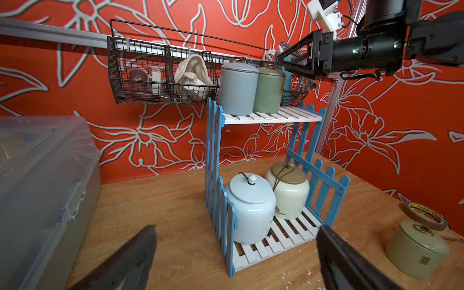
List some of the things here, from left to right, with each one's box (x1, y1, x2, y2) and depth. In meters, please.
1. black wire basket: [107, 19, 308, 106], 0.384 m
2. brown cup: [129, 68, 148, 91], 0.380 m
3. beige cloth: [174, 54, 213, 86], 0.415 m
4. blue wooden shelf rack: [205, 98, 350, 277], 0.336 m
5. blue-gray canister: [219, 59, 259, 116], 0.303 m
6. white ceramic jar: [226, 173, 276, 245], 0.332 m
7. green canister: [253, 64, 286, 114], 0.344 m
8. white ceramic jar: [265, 162, 310, 219], 0.421 m
9. green canister: [385, 220, 450, 279], 0.353 m

